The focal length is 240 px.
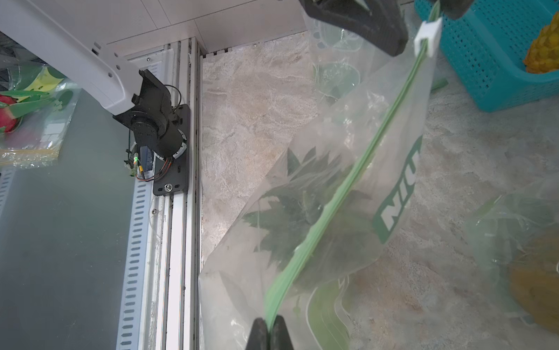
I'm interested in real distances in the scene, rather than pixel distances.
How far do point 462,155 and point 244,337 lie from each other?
42.6 centimetres

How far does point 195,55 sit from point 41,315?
2.023 ft

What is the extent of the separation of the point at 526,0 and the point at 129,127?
0.77m

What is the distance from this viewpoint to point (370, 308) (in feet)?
1.09

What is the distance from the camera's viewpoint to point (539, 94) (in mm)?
393

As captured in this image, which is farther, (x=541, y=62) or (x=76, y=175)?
(x=76, y=175)

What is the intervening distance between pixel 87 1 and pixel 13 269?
1.886 feet

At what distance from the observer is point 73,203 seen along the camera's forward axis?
0.49m

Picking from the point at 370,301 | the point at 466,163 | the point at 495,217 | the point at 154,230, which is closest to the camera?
the point at 495,217

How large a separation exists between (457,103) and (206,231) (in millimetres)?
499

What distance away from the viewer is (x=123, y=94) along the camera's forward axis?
1.117 feet

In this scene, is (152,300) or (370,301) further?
(152,300)

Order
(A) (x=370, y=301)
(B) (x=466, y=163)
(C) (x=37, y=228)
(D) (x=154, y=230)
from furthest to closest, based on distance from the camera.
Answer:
(C) (x=37, y=228)
(D) (x=154, y=230)
(B) (x=466, y=163)
(A) (x=370, y=301)

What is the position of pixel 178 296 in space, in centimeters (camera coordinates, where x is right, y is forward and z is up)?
(-17.2, 37.6, -19.2)

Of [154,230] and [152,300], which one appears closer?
[152,300]

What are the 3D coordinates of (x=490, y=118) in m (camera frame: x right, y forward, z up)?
(0.354, 0.426, 0.086)

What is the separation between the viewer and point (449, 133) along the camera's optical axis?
42.6 cm

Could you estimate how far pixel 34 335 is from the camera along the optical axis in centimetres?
38.0

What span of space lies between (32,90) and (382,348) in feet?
3.29

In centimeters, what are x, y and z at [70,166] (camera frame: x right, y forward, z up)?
(-49.5, 53.1, 1.8)

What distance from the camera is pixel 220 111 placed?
1.756ft

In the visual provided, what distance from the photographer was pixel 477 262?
1.052ft

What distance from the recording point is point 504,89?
1.198 ft
